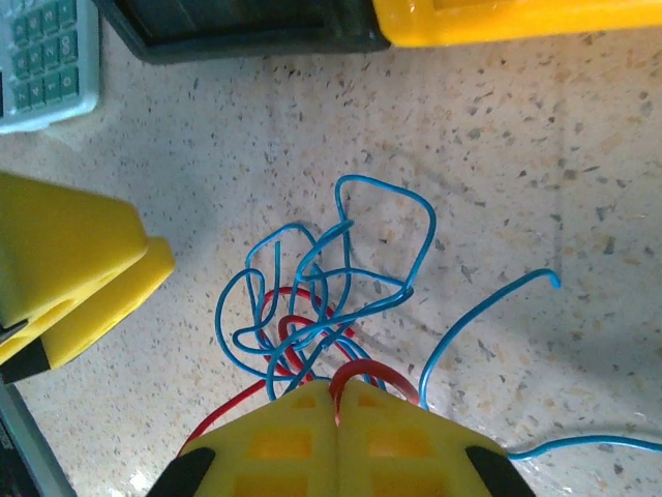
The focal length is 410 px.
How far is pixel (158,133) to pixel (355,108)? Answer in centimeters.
My estimate is 12 cm.
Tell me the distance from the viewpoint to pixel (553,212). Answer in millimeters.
Roughly 109 mm from the viewpoint.
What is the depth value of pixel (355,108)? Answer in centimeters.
Roughly 14 cm.
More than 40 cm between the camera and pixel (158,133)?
No
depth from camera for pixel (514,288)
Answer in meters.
The camera is 0.11 m from pixel (514,288).
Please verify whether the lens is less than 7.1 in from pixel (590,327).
Yes
